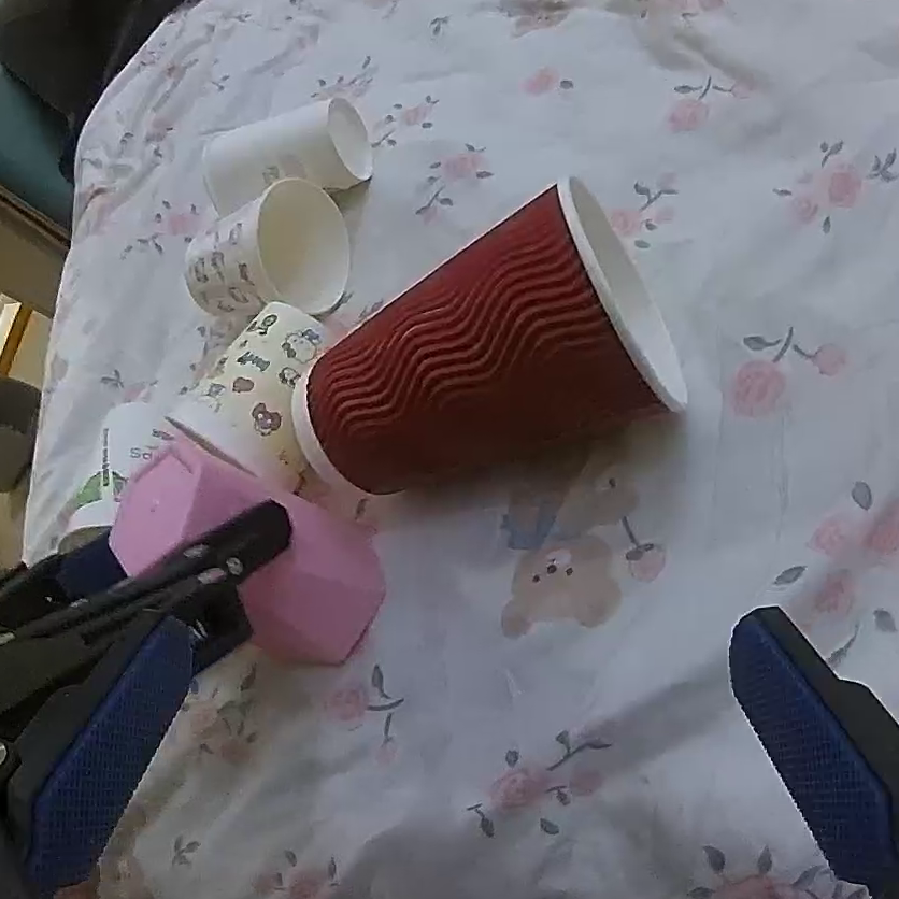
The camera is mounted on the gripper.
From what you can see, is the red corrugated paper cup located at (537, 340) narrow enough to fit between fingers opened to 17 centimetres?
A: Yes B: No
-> A: Yes
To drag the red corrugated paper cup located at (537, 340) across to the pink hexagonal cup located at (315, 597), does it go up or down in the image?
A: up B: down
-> B: down
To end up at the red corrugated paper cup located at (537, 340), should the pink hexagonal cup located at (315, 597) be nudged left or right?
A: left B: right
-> B: right
